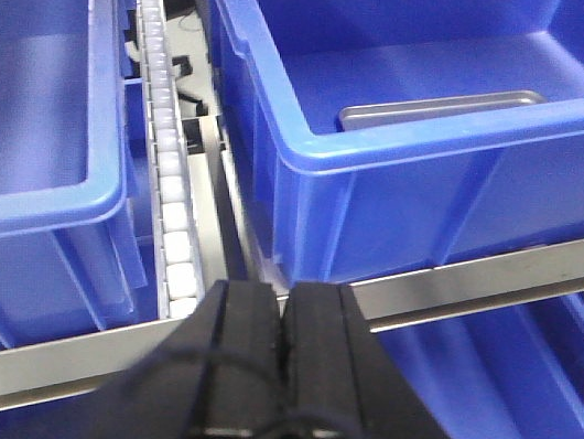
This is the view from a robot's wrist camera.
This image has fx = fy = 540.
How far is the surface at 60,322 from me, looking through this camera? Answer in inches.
~14.5 inches
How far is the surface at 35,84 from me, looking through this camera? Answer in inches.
~23.8 inches
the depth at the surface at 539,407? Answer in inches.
~32.6 inches
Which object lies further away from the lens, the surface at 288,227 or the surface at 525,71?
the surface at 525,71
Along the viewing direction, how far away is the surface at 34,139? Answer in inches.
~21.6 inches
